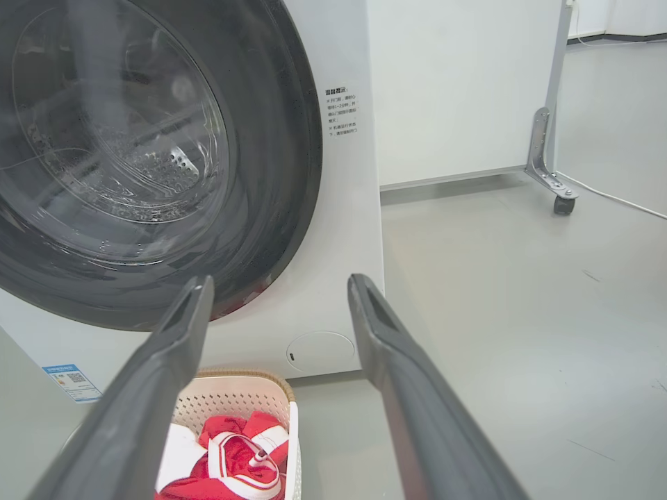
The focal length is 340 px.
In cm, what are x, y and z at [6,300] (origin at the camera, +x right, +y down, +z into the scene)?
(-47.6, 7.1, 44.0)

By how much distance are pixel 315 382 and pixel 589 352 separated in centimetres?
47.8

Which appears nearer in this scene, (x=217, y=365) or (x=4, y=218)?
(x=4, y=218)

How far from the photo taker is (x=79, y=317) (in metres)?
0.429

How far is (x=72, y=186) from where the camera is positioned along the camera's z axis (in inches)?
16.30

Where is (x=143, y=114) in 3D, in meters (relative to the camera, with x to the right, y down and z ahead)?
(-0.217, -0.156, 0.382)

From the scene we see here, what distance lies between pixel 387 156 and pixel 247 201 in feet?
2.478

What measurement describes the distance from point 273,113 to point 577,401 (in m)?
0.604

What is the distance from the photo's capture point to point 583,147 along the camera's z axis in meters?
1.371

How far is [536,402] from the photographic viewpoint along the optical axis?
55.5 centimetres

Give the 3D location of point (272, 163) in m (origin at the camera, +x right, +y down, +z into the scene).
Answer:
(-0.067, -0.094, 0.379)

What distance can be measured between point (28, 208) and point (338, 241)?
40.2cm

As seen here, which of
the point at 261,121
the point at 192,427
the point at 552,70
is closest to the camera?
the point at 261,121

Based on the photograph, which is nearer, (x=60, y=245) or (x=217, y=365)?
(x=60, y=245)

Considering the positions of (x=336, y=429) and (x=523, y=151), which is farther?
(x=523, y=151)

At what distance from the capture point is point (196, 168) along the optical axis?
1.380 ft

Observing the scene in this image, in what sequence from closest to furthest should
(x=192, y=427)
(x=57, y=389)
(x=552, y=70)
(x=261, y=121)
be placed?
1. (x=261, y=121)
2. (x=192, y=427)
3. (x=57, y=389)
4. (x=552, y=70)

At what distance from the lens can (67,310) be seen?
0.425 metres

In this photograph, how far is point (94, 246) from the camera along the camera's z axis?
0.431 meters

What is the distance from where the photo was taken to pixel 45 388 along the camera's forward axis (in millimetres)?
702

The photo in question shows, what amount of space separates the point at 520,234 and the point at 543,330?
1.173ft

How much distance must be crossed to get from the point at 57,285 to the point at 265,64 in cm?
38.7

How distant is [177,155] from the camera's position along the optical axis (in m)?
0.416
